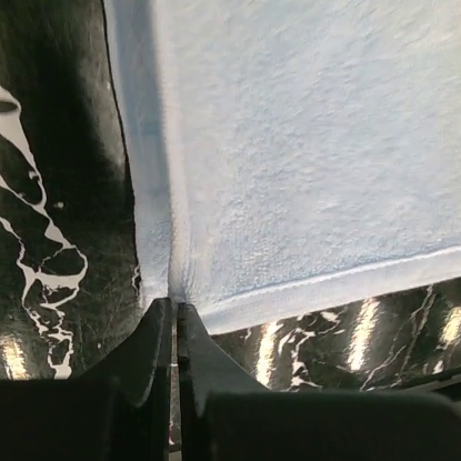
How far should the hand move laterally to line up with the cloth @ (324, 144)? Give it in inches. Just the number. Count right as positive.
2

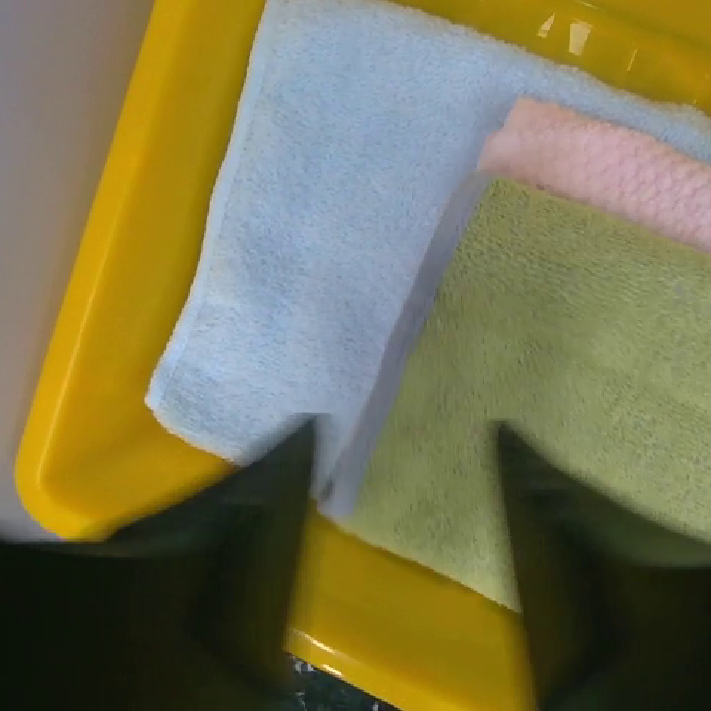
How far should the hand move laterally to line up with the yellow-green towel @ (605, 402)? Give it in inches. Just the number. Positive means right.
2

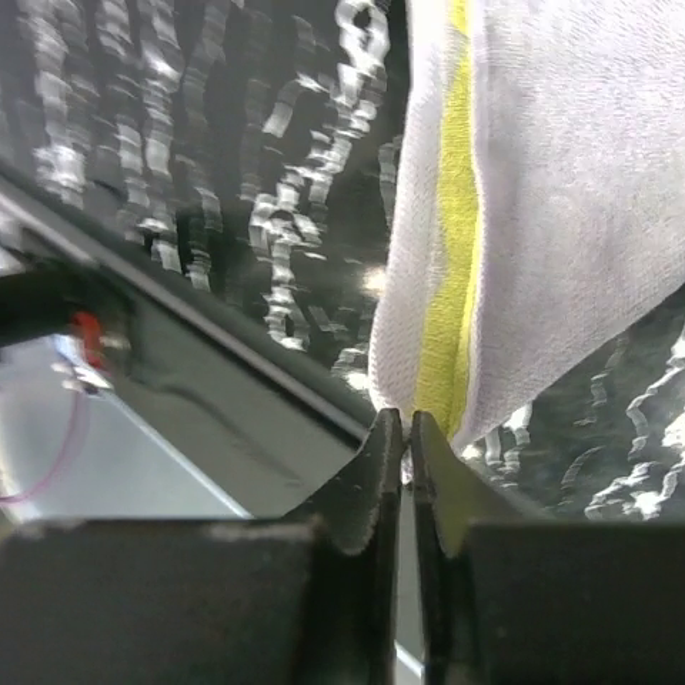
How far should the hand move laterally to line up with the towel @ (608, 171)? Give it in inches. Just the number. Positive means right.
3

